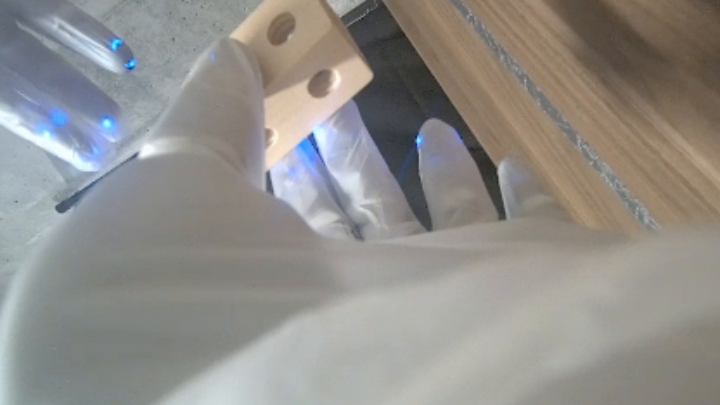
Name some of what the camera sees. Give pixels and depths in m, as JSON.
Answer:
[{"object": "block", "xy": [302, 56], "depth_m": 0.131}]

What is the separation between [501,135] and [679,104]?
28.6cm

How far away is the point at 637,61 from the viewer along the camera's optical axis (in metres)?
0.167

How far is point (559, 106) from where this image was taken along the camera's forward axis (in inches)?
10.31

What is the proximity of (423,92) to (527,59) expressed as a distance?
1.292ft

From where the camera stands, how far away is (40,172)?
0.923 m

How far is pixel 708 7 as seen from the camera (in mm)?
122

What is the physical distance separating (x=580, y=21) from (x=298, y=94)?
15.6 cm

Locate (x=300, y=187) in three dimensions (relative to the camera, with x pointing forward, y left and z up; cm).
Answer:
(15.7, 2.3, 0.5)

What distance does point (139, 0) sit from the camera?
0.733 metres

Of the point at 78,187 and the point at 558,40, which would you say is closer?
the point at 558,40

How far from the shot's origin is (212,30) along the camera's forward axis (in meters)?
0.812

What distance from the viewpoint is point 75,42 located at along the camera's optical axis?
19.8 centimetres

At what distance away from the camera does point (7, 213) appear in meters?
0.980

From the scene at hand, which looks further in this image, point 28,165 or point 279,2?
point 28,165

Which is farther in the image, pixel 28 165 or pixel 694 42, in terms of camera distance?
pixel 28 165

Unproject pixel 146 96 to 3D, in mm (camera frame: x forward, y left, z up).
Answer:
(871, 451, 207)

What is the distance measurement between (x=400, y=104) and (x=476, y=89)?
0.811 ft
